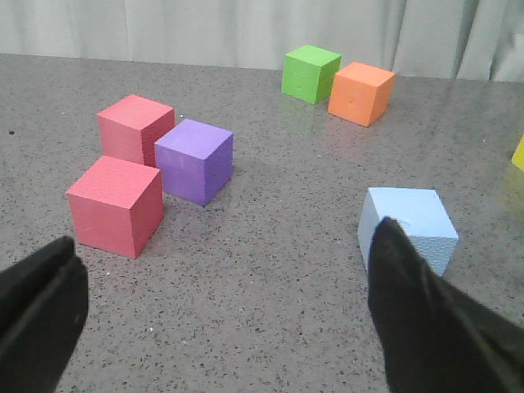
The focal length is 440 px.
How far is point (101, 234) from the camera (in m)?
0.394
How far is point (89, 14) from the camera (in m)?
0.720
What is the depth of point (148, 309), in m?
0.359
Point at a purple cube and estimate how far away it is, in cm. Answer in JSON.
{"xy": [195, 151], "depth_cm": 43.6}
